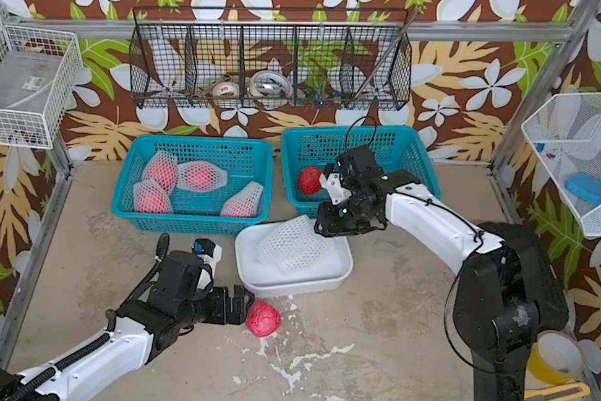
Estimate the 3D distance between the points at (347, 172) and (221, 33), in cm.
40.3
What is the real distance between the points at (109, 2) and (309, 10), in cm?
41.1
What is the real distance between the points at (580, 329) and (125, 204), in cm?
102.7
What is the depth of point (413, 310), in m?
0.960
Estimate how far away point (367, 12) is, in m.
0.938
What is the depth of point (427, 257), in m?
1.052
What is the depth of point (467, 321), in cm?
57.2
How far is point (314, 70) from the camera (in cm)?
101.1
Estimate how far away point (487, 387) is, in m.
0.608
